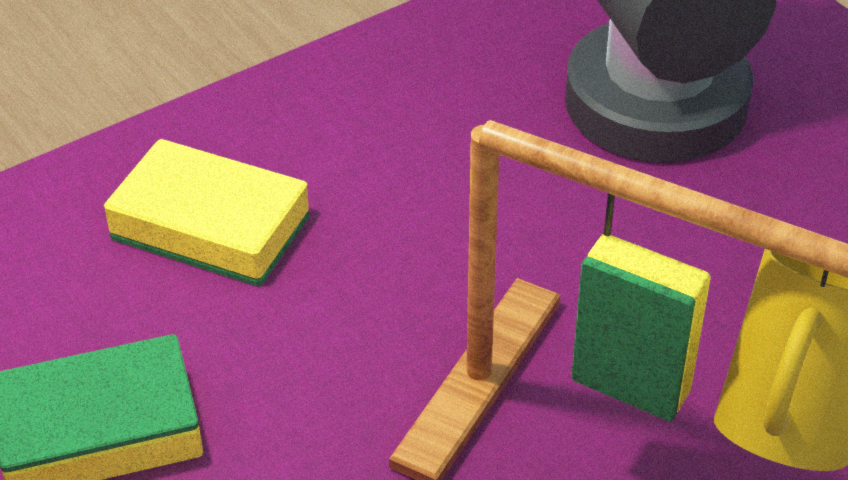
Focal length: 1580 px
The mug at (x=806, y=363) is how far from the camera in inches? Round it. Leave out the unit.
30

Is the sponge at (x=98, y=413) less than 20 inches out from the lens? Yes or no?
No.

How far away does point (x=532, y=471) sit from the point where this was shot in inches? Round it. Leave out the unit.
35

